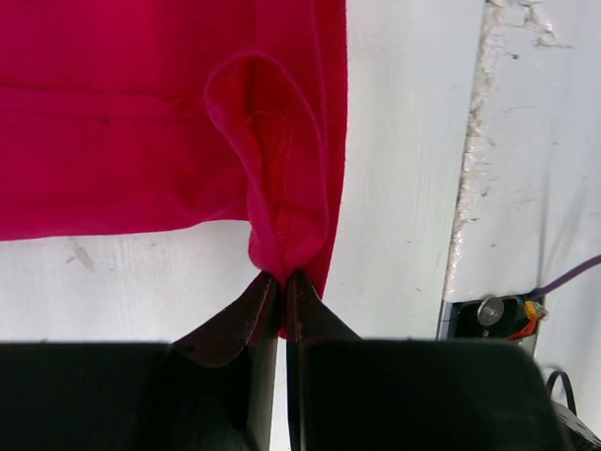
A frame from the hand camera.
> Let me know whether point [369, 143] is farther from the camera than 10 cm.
Yes
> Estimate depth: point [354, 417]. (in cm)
Around 3.0 cm
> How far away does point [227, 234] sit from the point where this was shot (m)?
Around 0.274 m
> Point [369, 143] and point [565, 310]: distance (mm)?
Around 301 mm
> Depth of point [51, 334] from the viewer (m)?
Around 0.258 m
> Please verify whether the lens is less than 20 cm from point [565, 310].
No
